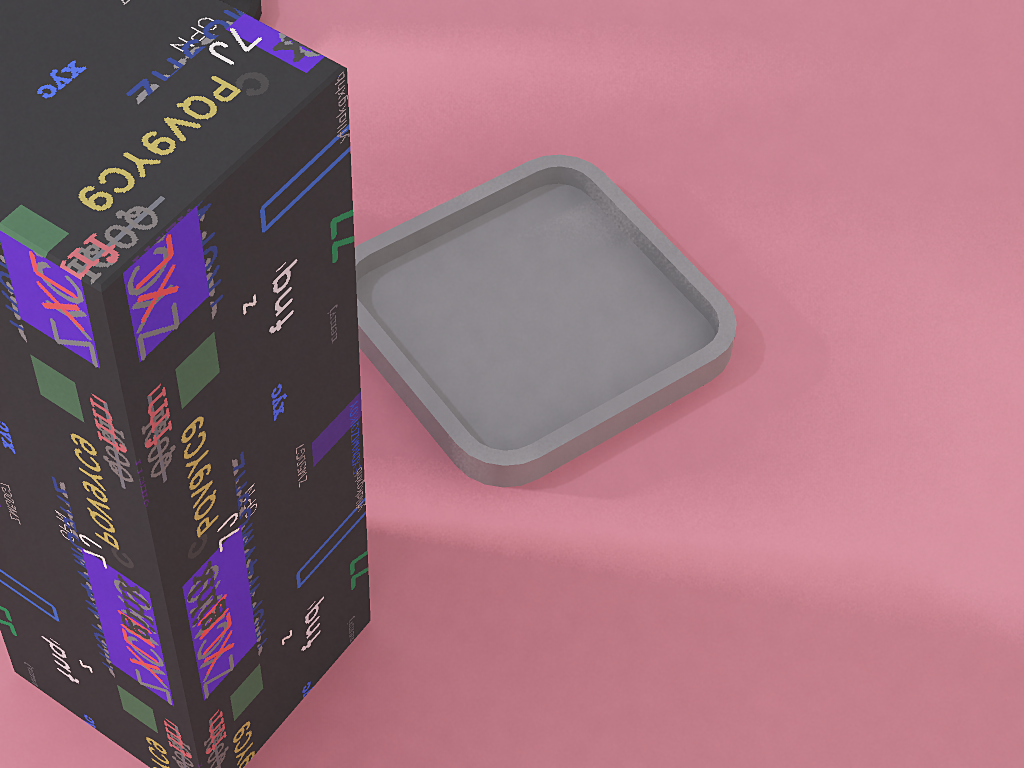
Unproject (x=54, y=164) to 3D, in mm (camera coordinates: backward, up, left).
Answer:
(-349, 39, 81)

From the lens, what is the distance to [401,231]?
60.3cm

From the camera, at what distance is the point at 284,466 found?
0.433 metres

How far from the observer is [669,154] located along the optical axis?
2.105 feet

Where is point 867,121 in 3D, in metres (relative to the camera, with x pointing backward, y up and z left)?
(-0.654, 0.088, -0.119)

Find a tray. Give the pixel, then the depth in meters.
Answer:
[536, 319], 0.594 meters

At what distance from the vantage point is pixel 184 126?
0.356 meters

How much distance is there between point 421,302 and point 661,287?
74mm

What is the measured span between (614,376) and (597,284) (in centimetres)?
3.6

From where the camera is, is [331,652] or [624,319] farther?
[624,319]

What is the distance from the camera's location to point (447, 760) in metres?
0.509

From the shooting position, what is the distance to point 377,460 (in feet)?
1.854

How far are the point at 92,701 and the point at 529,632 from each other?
0.386 ft

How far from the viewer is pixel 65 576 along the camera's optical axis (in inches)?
17.44

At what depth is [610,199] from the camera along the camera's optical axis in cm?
61.4

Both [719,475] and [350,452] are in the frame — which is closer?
[350,452]

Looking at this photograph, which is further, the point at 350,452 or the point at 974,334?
the point at 974,334

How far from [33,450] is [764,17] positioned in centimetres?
36.5
